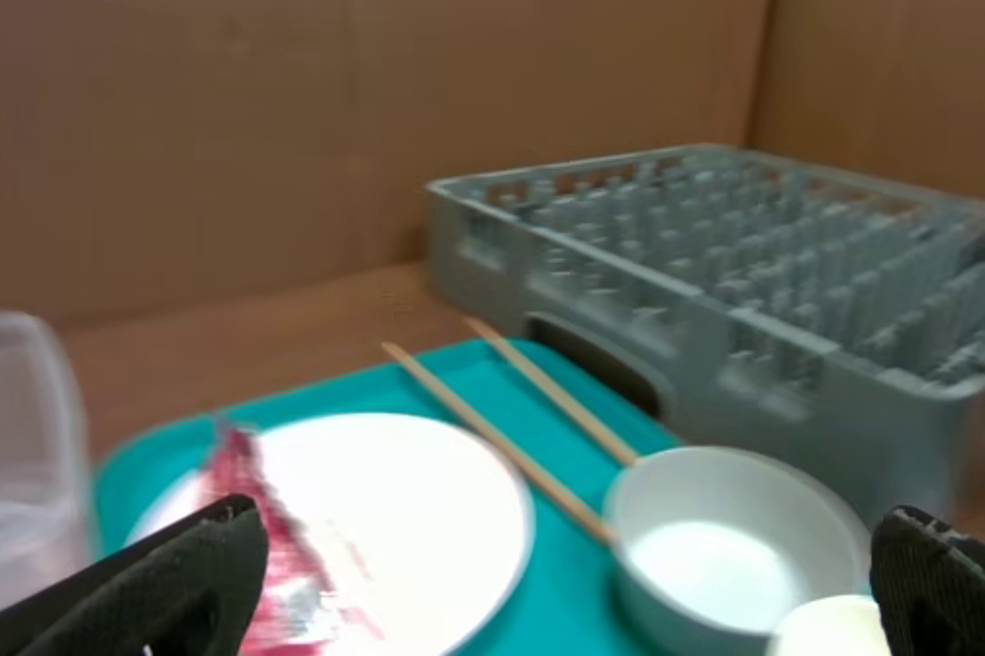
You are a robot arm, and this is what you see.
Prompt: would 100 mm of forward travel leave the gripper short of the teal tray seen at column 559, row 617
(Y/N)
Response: Y.

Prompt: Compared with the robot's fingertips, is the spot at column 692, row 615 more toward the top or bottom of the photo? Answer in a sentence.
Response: The spot at column 692, row 615 is closer to the bottom edge than the robot's fingertips.

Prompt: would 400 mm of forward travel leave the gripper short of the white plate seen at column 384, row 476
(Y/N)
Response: N.

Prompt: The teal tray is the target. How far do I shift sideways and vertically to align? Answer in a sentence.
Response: Move 6 mm to the left and 194 mm down.

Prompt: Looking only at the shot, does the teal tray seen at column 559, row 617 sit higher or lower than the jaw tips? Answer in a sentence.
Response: The teal tray seen at column 559, row 617 is lower in the shot.

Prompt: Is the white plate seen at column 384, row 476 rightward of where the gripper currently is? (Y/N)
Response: N.

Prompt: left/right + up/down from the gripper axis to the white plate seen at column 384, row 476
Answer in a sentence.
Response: To center the white plate seen at column 384, row 476 on the tool axis, the gripper moves 110 mm to the left and 181 mm down.

